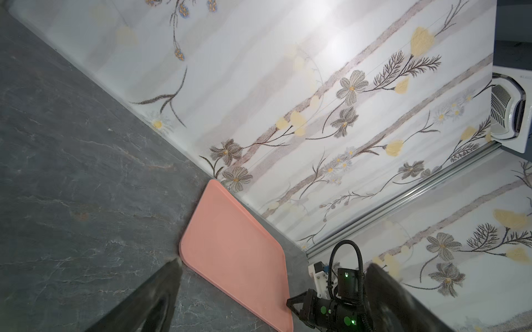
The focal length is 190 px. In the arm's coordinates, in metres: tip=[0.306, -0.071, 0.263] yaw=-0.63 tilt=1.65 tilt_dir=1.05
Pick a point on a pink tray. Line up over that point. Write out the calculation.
Pink tray: at (228, 248)
Going straight down, the gripper lands: below the picture
Offset right in the picture ≈ 0.143 m
Offset up in the picture ≈ 0.299 m
Picture right, in the arm's axes = (cos(yaw), sin(yaw)) = (cos(-0.63), sin(-0.63)) = (0.808, -0.589)
Picture up, in the arm's axes = (-sin(yaw), cos(yaw)) = (0.589, 0.808)
Move = offset right · picture right + offset up · picture up = 0.143 · (0.808, -0.589) + 0.299 · (0.589, 0.808) = (0.292, 0.157) m
New position = tip + move = (0.306, -0.071) + (0.292, 0.157) = (0.598, 0.086) m
Length of the move = √(0.292² + 0.157²) = 0.332 m
Lined up to begin with (within 0.02 m)? 0.332 ≥ 0.02, so no
